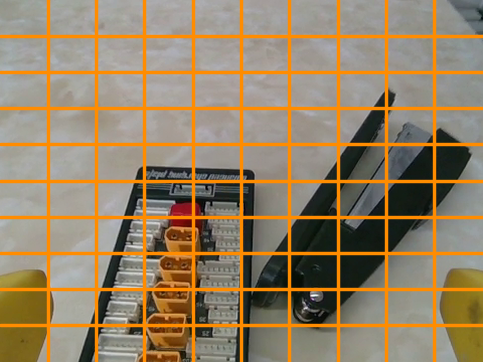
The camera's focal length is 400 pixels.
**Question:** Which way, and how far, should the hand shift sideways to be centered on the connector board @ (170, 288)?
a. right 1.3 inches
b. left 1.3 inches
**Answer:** b

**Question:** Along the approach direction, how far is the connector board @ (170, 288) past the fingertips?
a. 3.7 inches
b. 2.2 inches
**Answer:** b

